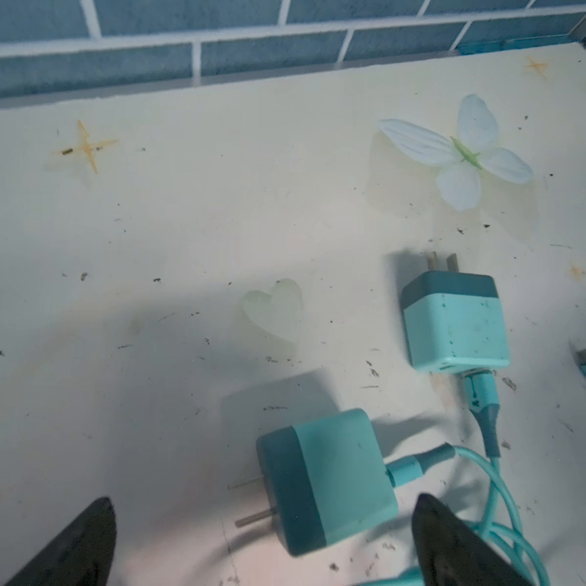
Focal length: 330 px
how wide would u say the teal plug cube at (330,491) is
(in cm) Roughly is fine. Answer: 5 cm
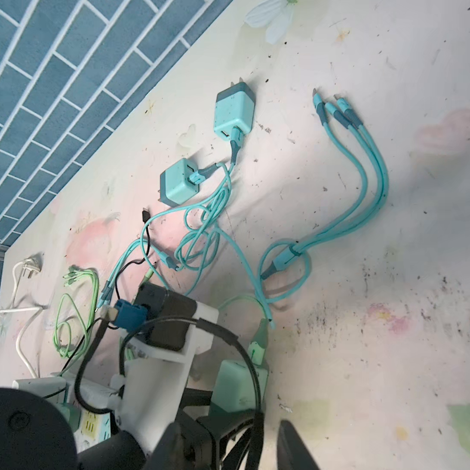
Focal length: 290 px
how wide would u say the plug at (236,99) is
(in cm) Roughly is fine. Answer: 4 cm
